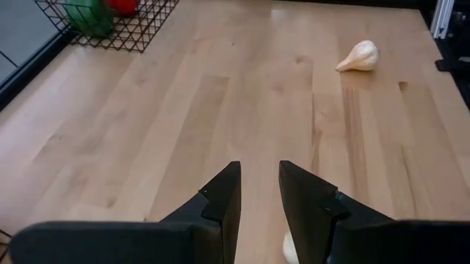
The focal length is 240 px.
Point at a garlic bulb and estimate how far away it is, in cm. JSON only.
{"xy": [361, 61], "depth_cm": 39.0}
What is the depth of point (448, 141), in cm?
32.6
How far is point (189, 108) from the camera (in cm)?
37.3
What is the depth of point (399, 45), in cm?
45.4
